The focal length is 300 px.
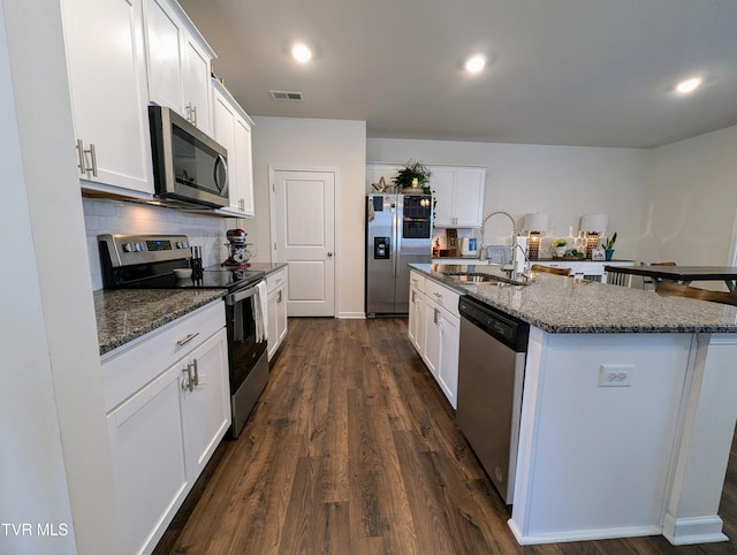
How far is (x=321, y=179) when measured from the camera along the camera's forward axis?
13.5 ft

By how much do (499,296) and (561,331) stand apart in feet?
1.54

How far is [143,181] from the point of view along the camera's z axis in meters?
1.39

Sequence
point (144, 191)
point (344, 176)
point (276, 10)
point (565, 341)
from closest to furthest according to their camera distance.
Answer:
point (565, 341)
point (144, 191)
point (276, 10)
point (344, 176)

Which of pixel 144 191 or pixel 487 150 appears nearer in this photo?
pixel 144 191

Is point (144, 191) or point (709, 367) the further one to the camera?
point (144, 191)

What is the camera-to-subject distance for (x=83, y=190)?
4.16ft

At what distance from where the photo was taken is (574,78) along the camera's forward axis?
2.94 metres

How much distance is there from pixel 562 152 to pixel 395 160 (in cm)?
293

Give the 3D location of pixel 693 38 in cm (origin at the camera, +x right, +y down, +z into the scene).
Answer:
(254, -187, 233)

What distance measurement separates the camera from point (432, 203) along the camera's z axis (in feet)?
13.8

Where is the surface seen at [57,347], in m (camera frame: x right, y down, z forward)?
(-0.53, 0.12, 0.51)

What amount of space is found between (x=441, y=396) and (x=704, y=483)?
1.34 meters

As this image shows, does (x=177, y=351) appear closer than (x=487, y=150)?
Yes

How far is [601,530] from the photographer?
1.21 metres

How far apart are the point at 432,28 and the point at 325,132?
2100mm

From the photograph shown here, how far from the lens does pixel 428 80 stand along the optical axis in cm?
298

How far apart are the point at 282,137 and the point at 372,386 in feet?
11.2

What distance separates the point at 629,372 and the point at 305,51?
307cm

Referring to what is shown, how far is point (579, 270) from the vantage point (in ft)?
15.7

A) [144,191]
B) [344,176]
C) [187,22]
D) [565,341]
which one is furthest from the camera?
[344,176]

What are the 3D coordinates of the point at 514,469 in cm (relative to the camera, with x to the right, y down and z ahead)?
(60, 79, 123)

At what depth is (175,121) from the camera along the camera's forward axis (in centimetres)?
152
